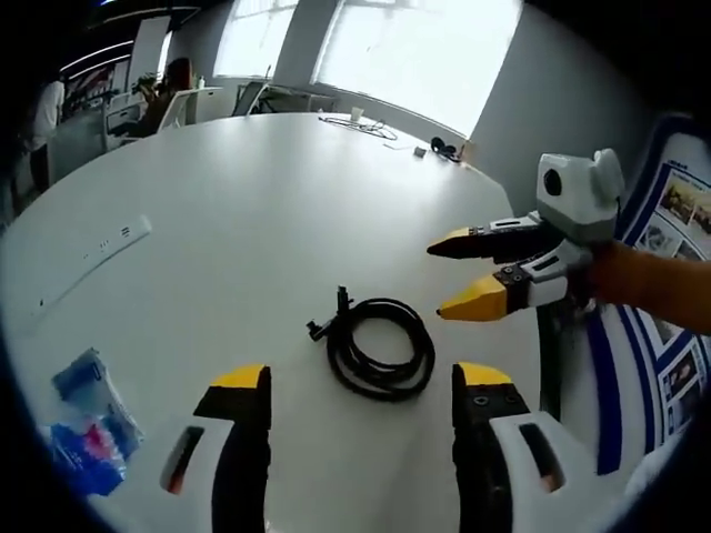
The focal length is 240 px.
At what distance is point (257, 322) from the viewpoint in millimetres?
204

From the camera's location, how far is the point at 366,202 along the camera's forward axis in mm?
442

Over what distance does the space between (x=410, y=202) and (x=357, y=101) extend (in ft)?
6.63

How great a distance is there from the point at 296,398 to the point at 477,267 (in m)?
0.37

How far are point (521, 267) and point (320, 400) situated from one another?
189 millimetres

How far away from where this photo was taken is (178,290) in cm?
19.2

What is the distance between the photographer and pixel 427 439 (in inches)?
6.44

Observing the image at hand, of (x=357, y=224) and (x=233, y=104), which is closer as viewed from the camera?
(x=357, y=224)

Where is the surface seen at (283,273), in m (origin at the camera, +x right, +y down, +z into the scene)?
(-0.089, 0.010, 0.257)

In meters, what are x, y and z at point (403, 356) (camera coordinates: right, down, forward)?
(0.043, 0.094, 0.224)

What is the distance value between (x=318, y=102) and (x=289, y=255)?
2.16 meters

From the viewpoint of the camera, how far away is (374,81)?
1.76 metres

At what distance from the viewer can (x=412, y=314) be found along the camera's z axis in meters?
0.25

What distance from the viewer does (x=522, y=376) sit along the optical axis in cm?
23.9

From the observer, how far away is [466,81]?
140.0cm

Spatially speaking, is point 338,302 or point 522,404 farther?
point 338,302

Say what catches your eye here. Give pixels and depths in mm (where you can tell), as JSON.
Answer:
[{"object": "blue packet", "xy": [87, 428]}, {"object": "long white power strip", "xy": [97, 250]}, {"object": "black coiled cable", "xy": [377, 345]}, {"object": "white table", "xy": [221, 223], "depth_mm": 282}]
